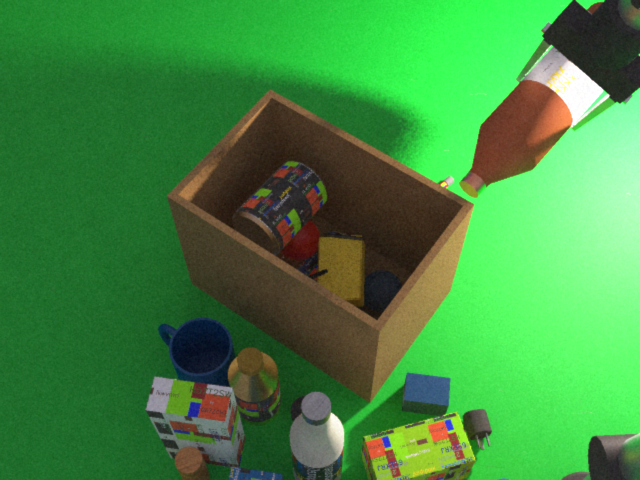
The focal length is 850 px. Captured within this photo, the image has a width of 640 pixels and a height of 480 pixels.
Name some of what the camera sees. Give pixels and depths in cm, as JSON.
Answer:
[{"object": "mug", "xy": [200, 350], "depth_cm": 112.4}, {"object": "sponge", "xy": [343, 268], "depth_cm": 108.7}]

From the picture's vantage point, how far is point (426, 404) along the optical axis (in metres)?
1.062

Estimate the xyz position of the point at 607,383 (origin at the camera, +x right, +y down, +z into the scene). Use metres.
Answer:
(0.375, 0.187, 1.113)

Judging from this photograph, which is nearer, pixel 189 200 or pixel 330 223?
pixel 189 200

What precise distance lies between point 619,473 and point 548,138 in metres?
0.425

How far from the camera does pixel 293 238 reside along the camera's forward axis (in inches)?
43.61

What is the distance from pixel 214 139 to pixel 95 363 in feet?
1.296

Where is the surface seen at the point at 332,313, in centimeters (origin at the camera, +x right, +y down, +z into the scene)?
(1.4, 8.2, 95.5)

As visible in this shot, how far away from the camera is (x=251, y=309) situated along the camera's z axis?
43.91 inches

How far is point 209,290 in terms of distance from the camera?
3.821 ft

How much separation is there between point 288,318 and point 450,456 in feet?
0.832

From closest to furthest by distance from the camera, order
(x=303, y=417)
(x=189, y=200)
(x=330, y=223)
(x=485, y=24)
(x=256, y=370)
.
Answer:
(x=303, y=417), (x=256, y=370), (x=189, y=200), (x=330, y=223), (x=485, y=24)

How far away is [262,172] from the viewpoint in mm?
1174

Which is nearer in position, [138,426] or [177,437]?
[177,437]

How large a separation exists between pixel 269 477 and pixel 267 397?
9.2 centimetres

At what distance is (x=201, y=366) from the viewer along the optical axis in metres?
1.123

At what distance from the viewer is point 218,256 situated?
1.045 metres

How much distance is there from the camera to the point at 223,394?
920 mm
